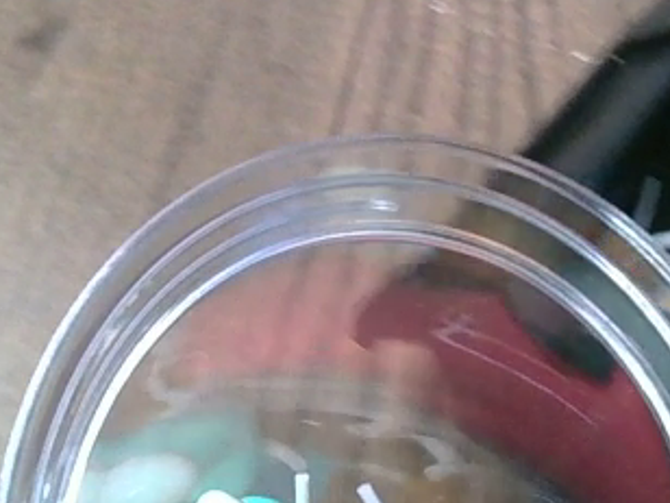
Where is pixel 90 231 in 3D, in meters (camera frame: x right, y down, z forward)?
(-0.061, -0.005, 0.215)

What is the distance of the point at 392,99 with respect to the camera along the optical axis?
24.8cm

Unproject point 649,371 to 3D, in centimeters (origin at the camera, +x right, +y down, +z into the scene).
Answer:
(3.1, 1.2, 8.4)

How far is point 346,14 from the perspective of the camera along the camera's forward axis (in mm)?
266

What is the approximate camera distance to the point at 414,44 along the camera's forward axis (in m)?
0.261

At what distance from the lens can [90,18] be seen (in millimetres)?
257

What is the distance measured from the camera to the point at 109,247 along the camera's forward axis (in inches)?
8.38

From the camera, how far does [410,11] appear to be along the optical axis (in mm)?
269

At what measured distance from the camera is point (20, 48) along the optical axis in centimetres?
24.8

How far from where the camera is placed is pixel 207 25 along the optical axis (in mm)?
259

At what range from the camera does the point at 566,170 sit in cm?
18.0

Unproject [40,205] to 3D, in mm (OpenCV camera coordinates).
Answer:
(-75, -12, 218)
